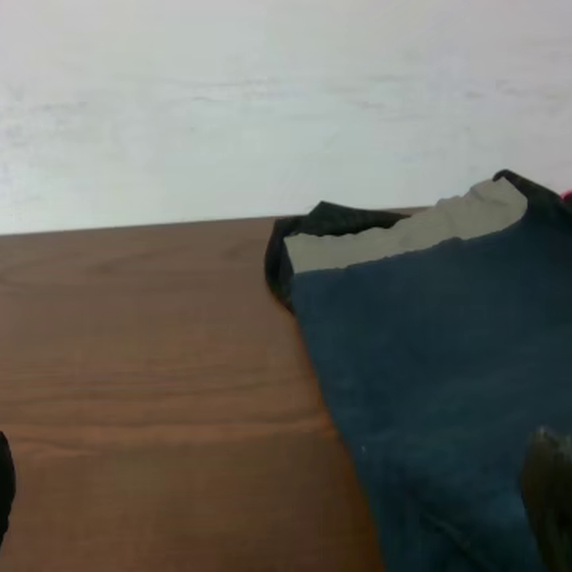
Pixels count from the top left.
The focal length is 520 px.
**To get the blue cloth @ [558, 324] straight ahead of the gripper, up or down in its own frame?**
down

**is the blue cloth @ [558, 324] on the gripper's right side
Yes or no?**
yes

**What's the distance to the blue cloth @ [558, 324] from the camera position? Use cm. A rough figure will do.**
37 cm

